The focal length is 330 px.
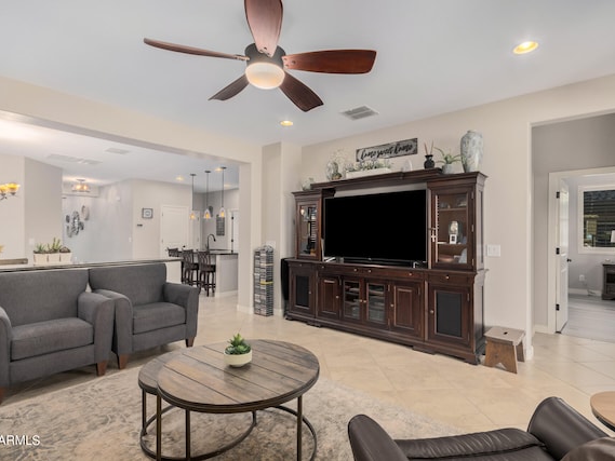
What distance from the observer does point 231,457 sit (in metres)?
1.94

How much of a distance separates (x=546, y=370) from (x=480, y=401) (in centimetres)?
110

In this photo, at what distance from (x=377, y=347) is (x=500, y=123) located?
2.85 m

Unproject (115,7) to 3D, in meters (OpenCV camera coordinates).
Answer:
(-1.25, -1.45, 2.19)

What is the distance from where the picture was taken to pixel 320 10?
220 cm

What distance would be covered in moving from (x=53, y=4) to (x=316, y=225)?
11.7ft

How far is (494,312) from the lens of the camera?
145 inches

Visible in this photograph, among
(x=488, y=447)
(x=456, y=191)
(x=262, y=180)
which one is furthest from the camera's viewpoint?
(x=262, y=180)

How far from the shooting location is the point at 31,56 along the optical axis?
279 cm

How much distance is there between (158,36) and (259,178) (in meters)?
3.12

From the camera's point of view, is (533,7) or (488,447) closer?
(488,447)

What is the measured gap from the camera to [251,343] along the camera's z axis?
2545 millimetres

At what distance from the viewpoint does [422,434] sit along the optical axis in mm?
2141

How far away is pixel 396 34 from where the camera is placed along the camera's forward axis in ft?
8.03

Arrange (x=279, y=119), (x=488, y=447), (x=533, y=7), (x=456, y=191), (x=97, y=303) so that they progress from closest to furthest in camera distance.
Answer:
(x=488, y=447)
(x=533, y=7)
(x=97, y=303)
(x=456, y=191)
(x=279, y=119)

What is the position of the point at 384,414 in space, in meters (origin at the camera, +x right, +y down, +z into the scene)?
(0.55, 1.32, 2.39)

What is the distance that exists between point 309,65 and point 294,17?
400mm

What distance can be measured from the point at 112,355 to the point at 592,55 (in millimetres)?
5182

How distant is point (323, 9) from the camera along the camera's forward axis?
2192mm

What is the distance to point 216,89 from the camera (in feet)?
11.2

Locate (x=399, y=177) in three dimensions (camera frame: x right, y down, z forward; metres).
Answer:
(1.10, -0.64, 4.01)

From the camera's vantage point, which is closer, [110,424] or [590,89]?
[110,424]
